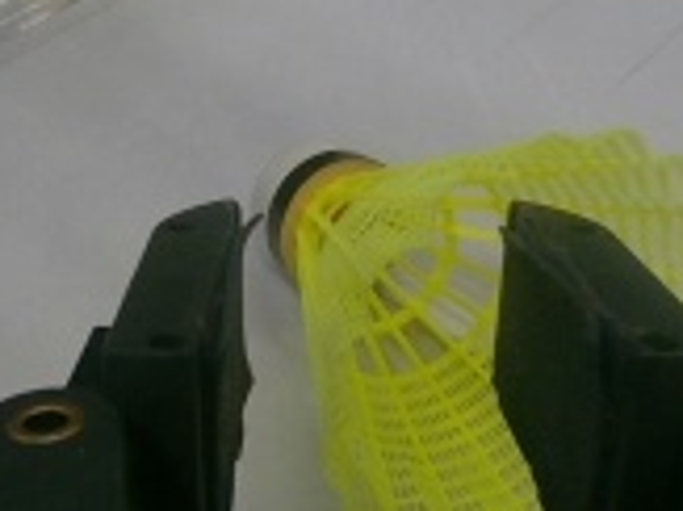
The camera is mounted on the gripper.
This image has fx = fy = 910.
Check the photo: how much farther is the spot at pixel x=337, y=131 than the shuttlecock located at x=463, y=320?
=> About 47 millimetres.
Along the viewing direction, how far away is the spot at pixel x=672, y=14?
=> About 237 millimetres.
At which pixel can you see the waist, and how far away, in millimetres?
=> Can't see any waist.
